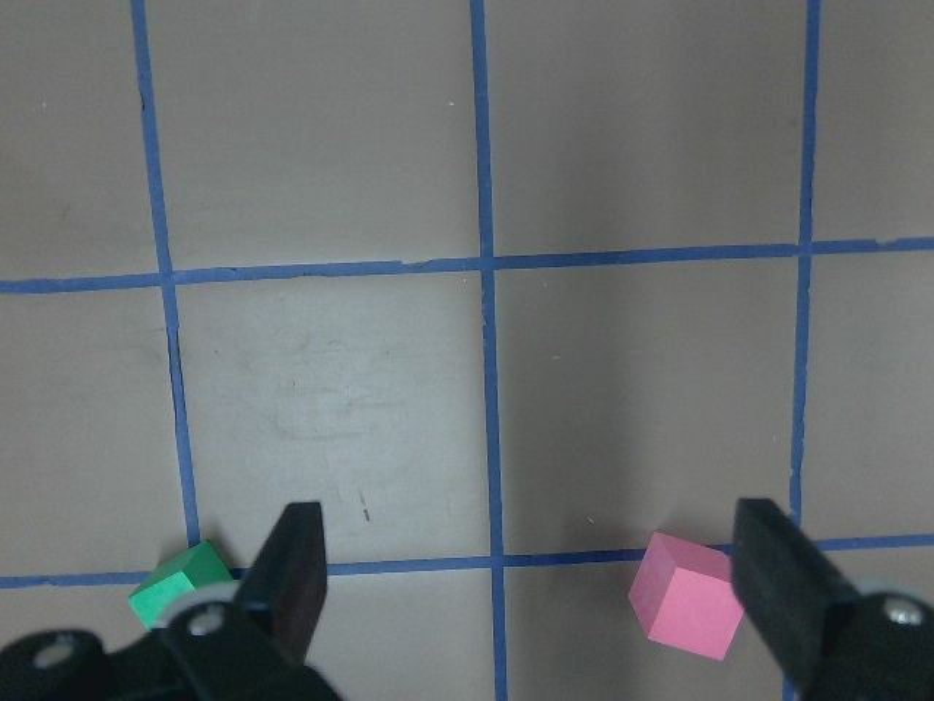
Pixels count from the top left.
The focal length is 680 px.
Viewed in portrait after an anticlockwise quarter-turn, does the pink cube at 686,605 lie toward the bottom or top?
1. bottom 2. top
2
Which side border of the image, right or left, has less space between it and the green cube at 199,565?
1. right 2. left
2
If someone blew on the pink cube at 686,605 from the side facing the middle of the photo, which way would it drift in the image, left or right?
1. right 2. left
1
